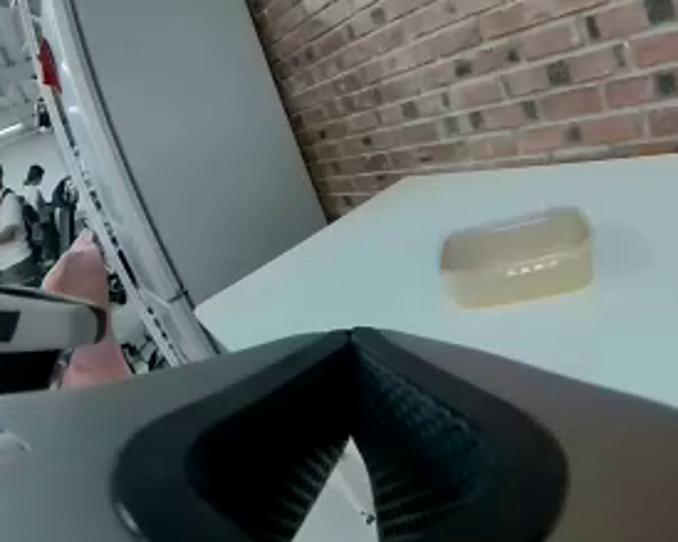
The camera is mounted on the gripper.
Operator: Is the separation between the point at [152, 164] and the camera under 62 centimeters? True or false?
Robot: false
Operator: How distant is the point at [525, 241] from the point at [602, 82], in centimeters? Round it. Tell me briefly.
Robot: Best guess: 34 centimeters.
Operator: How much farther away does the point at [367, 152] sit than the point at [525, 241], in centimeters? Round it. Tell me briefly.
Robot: About 56 centimeters.
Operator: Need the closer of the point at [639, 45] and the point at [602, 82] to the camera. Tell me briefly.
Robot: The point at [639, 45], I think.
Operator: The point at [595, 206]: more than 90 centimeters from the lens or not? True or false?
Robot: false
